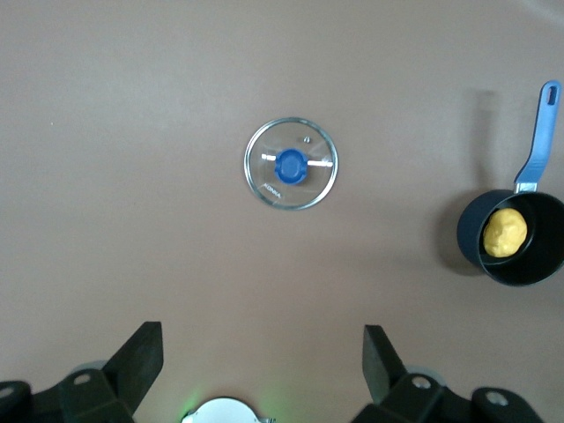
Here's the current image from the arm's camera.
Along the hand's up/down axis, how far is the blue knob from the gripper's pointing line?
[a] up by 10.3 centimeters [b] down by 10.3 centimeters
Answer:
a
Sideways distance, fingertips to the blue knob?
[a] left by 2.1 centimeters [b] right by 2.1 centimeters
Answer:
b
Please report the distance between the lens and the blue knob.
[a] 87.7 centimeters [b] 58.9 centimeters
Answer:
b
